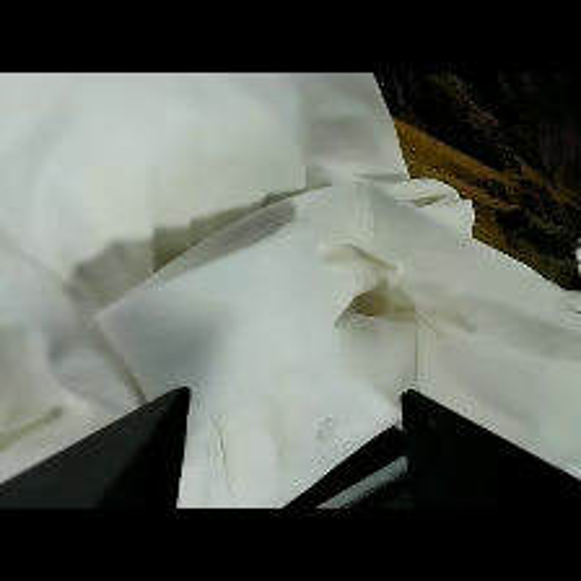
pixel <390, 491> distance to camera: 48 cm
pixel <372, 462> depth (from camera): 47 cm
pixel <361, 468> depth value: 46 cm
